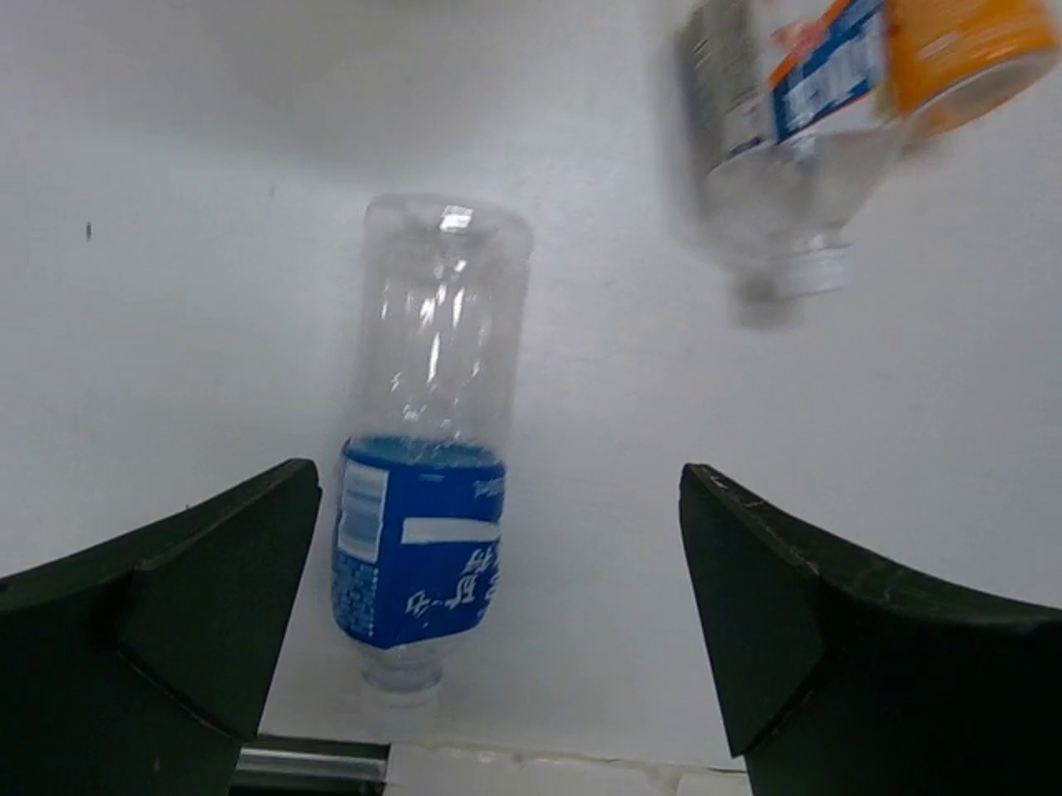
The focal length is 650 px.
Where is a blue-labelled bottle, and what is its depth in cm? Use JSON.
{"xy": [422, 468], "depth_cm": 23.0}
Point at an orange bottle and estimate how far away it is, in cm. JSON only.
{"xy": [964, 57], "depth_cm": 24.4}
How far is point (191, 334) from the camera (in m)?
0.272
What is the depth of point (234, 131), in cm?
26.9
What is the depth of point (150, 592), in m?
0.085
